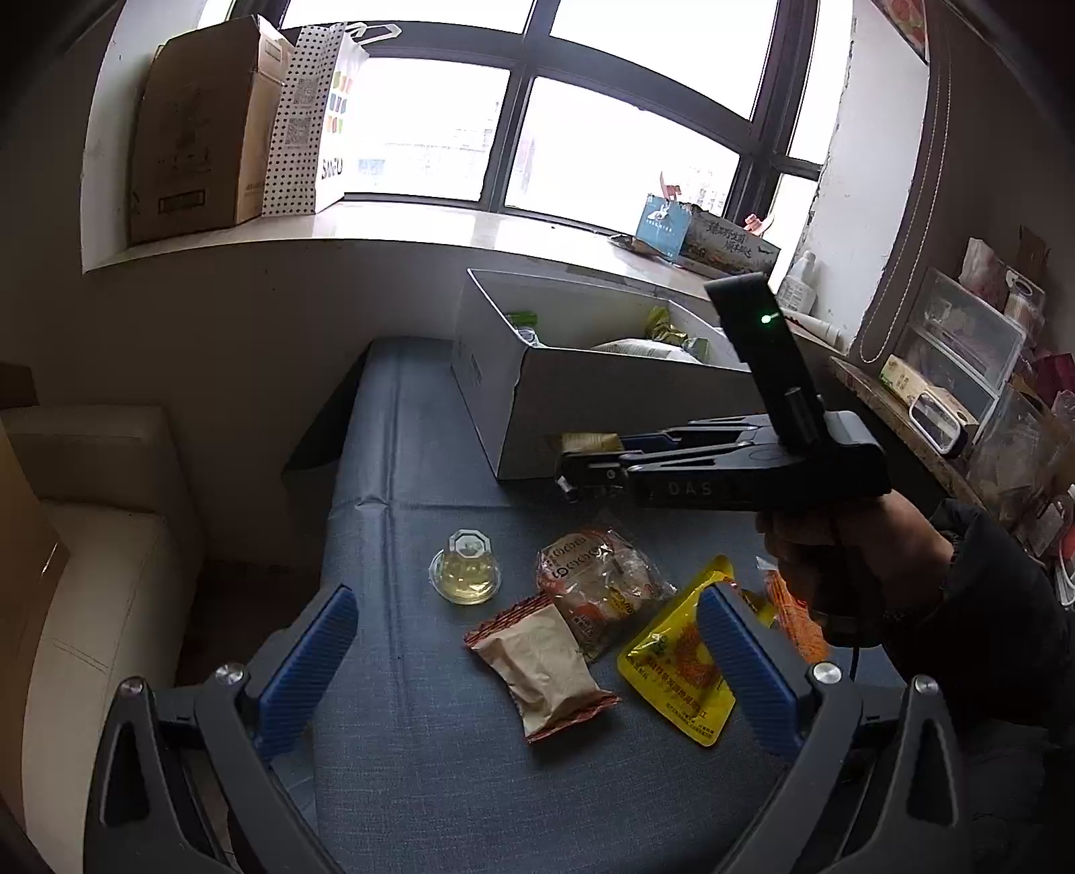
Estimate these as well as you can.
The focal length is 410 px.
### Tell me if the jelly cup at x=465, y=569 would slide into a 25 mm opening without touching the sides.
No.

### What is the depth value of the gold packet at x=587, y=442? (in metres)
From where the picture was taken, the gold packet at x=587, y=442 is about 0.265 m away.

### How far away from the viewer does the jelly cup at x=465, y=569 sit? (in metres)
The jelly cup at x=465, y=569 appears at a camera distance of 0.246 m.

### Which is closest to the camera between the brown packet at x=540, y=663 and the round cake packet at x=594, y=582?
Comparing the brown packet at x=540, y=663 and the round cake packet at x=594, y=582, the smaller distance from the camera belongs to the brown packet.

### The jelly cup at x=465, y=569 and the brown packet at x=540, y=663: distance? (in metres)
The real-world distance between the jelly cup at x=465, y=569 and the brown packet at x=540, y=663 is approximately 0.075 m.

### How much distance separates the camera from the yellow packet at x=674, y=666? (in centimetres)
The camera is separated from the yellow packet at x=674, y=666 by 22.4 cm.

